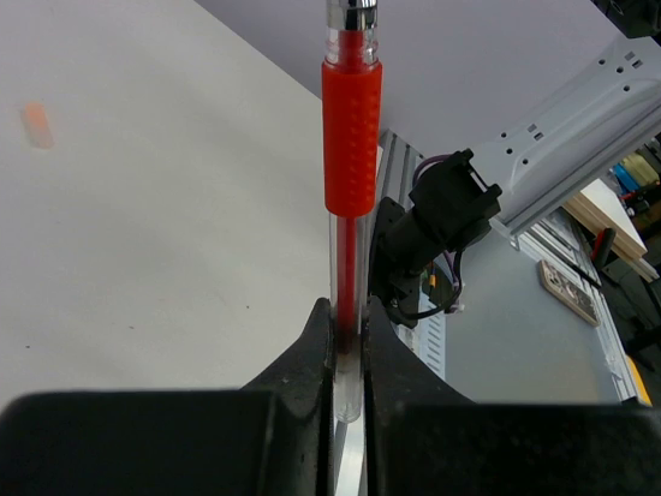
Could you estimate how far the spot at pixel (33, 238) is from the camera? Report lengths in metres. From where the picture was taken, the spot at pixel (33, 238) is about 0.325 m away.
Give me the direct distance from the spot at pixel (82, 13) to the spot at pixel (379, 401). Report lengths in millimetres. In the real scene, the spot at pixel (82, 13) and the spot at pixel (379, 401) are separated by 568 mm, point to point.
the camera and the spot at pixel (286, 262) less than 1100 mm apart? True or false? True.
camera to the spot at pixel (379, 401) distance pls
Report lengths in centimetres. The camera sees the spot at pixel (379, 401) at a depth of 7.2 cm.
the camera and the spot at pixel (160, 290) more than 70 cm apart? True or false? False.
